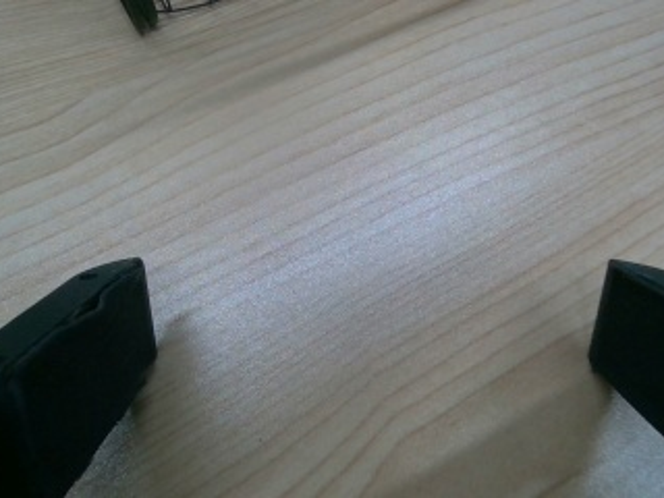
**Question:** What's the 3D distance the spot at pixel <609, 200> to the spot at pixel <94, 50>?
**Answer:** approximately 15.3 centimeters

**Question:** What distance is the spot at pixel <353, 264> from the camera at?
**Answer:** approximately 10.6 centimeters

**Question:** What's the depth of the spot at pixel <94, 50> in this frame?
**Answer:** approximately 13.7 centimeters

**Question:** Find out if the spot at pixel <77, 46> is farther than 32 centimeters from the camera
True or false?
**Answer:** false

